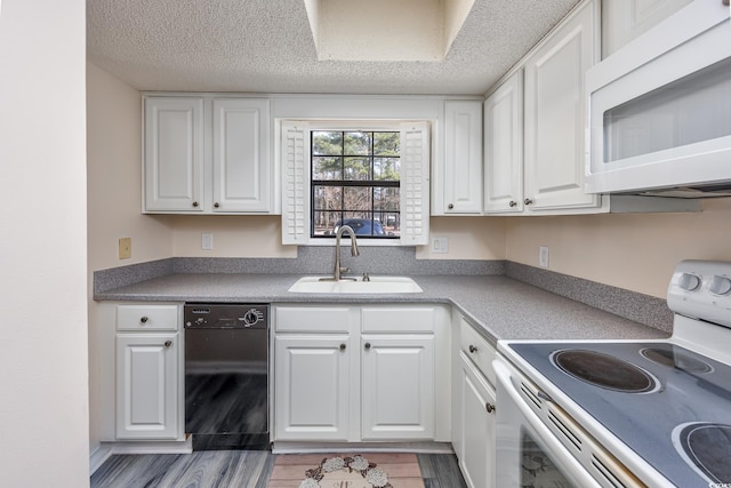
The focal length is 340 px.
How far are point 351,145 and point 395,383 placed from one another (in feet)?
5.21

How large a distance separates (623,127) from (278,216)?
1.96 meters

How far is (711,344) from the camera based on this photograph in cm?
93

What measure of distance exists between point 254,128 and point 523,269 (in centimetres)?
189

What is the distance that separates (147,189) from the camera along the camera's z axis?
6.85 ft

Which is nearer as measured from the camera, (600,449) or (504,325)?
(600,449)

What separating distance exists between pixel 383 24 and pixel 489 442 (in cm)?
191

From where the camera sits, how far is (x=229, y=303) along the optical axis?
1.72m

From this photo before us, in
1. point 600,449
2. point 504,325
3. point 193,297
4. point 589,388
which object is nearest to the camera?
point 600,449

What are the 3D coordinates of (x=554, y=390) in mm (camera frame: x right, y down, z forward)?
(436, 337, 778)

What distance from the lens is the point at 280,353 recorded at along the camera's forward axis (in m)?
1.74

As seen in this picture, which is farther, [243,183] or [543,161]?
[243,183]

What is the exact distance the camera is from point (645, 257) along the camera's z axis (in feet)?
4.07

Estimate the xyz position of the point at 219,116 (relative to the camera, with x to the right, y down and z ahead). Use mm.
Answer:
(-896, -787, 2074)

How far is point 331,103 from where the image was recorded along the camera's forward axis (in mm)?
2104

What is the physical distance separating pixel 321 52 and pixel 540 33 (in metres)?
0.99

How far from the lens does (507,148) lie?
1.76 meters

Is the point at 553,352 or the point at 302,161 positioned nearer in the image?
the point at 553,352

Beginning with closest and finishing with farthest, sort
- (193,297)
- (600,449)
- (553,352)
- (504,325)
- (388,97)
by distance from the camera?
(600,449)
(553,352)
(504,325)
(193,297)
(388,97)

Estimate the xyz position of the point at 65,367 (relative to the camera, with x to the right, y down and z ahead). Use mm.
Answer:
(-591, 243, 665)

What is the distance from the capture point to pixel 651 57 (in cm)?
75

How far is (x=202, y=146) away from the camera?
2.09m

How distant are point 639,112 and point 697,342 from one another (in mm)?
678
